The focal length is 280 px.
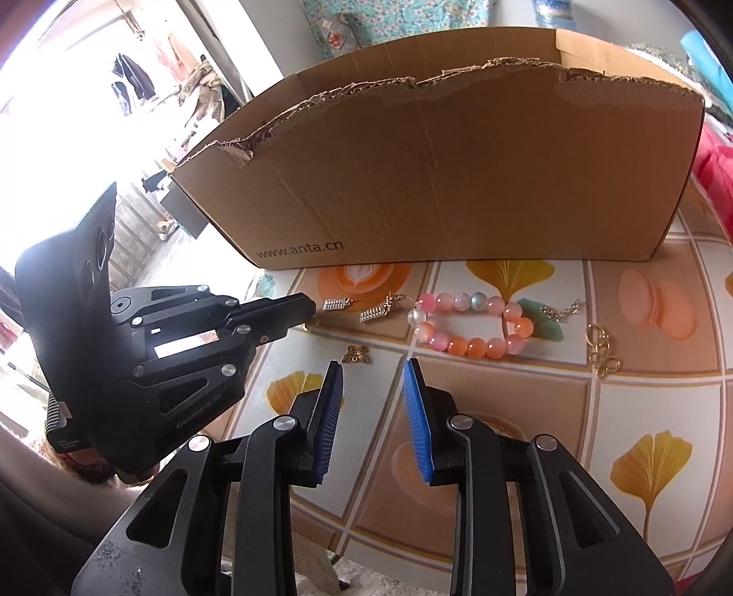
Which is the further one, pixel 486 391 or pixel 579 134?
pixel 486 391

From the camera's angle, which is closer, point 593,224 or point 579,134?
point 579,134

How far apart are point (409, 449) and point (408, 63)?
1.096ft

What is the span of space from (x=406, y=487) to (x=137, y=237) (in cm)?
265.3

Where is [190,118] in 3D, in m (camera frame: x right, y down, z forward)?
(-1.230, -1.225, 1.291)

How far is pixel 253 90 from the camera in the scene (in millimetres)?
1276

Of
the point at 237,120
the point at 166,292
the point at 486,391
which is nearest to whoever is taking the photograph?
the point at 486,391

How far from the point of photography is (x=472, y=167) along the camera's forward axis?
10.6 cm

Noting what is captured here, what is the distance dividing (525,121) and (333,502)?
188 millimetres

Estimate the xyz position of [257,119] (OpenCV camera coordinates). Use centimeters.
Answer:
(-11.0, -17.2, 20.9)

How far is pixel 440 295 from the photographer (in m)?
0.149

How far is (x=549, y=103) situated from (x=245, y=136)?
9.20 inches

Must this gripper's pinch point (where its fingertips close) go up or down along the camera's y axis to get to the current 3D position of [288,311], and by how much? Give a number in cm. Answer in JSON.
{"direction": "up", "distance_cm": 3.1}

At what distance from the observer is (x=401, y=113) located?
0.298 feet

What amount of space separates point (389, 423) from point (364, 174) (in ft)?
0.392

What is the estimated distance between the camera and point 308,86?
0.848ft

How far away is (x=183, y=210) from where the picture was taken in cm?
116.7

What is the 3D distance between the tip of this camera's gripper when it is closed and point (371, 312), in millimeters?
48

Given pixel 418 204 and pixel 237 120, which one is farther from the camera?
pixel 237 120

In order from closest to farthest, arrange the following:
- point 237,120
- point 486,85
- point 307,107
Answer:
point 486,85, point 307,107, point 237,120

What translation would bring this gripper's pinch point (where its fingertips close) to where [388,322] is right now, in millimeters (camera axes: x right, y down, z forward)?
(7, -24, 31)

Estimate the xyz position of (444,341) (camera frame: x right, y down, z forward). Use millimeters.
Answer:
(35, 20, 137)

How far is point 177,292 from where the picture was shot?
15.5 centimetres

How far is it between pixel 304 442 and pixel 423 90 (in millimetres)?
124

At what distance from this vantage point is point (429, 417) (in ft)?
0.272

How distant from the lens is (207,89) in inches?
48.49

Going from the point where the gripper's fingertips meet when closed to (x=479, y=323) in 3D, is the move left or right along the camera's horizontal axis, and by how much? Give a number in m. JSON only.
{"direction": "right", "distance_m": 0.054}
